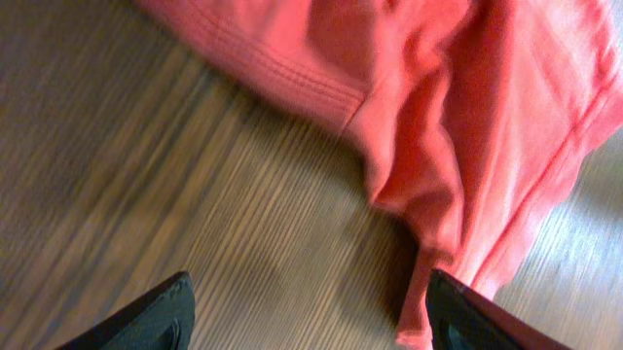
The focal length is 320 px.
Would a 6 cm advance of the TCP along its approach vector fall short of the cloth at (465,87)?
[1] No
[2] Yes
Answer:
2
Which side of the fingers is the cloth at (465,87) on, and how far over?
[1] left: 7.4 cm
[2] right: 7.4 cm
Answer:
2
